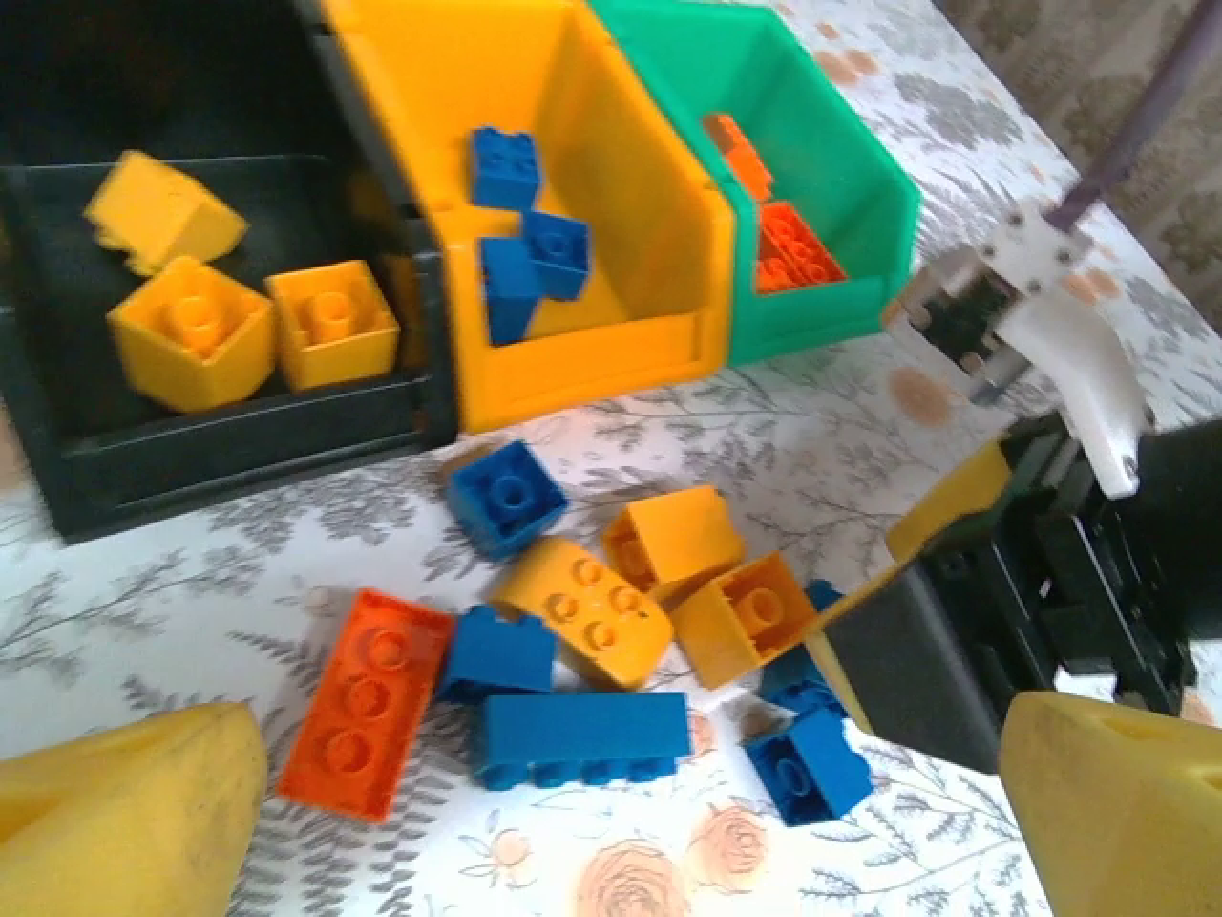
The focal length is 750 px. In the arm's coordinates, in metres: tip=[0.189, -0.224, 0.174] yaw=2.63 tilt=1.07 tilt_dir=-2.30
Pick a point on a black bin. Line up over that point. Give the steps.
Black bin: at (214, 86)
Spot straight below the gripper: (432, 852)
Offset right in the image ≈ -0.126 m
Offset up in the image ≈ 0.259 m
Image right, in the arm's axes = (cos(yaw), sin(yaw)) = (cos(2.63), sin(2.63)) = (-0.872, 0.490)
Image up, in the arm's axes = (-sin(yaw), cos(yaw)) = (-0.490, -0.872)
Move = offset right × image right + offset up × image up = -0.126 × (-0.872, 0.490) + 0.259 × (-0.490, -0.872) = (-0.017, -0.288) m
New position = tip + move = (0.189, -0.224) + (-0.017, -0.288) = (0.172, -0.512) m
Length of the move = √((-0.017)² + (-0.288)²) = 0.289 m
Lined up already (within 0.02 m)? 0.289 ≥ 0.02, so no
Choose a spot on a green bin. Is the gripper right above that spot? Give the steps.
Green bin: at (707, 58)
Spot straight below the gripper: (432, 852)
Offset right in the image ≈ 0.085 m
Offset up in the image ≈ 0.371 m
Image right, in the arm's axes = (cos(yaw), sin(yaw)) = (cos(2.63), sin(2.63)) = (-0.872, 0.490)
Image up, in the arm's axes = (-sin(yaw), cos(yaw)) = (-0.490, -0.872)
Move = offset right × image right + offset up × image up = 0.085 × (-0.872, 0.490) + 0.371 × (-0.490, -0.872) = (-0.256, -0.282) m
New position = tip + move = (0.189, -0.224) + (-0.256, -0.282) = (-0.067, -0.506) m
Length of the move = √((-0.256)² + (-0.282)²) = 0.381 m
Lined up (within 0.02 m)? 0.381 ≥ 0.02, so no
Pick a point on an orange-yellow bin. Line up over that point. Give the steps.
Orange-yellow bin: at (447, 67)
Spot straight below the gripper: (432, 852)
Offset right in the image ≈ -0.042 m (measured in the arm's xy plane; from this camera angle, the point appears right of the landing spot)
Offset up in the image ≈ 0.301 m
Image right, in the arm's axes = (cos(yaw), sin(yaw)) = (cos(2.63), sin(2.63)) = (-0.872, 0.490)
Image up, in the arm's axes = (-sin(yaw), cos(yaw)) = (-0.490, -0.872)
Move = offset right × image right + offset up × image up = -0.042 × (-0.872, 0.490) + 0.301 × (-0.490, -0.872) = (-0.111, -0.283) m
New position = tip + move = (0.189, -0.224) + (-0.111, -0.283) = (0.078, -0.507) m
Length of the move = √((-0.111)² + (-0.283)²) = 0.304 m
Lined up already (within 0.02 m)? 0.304 ≥ 0.02, so no
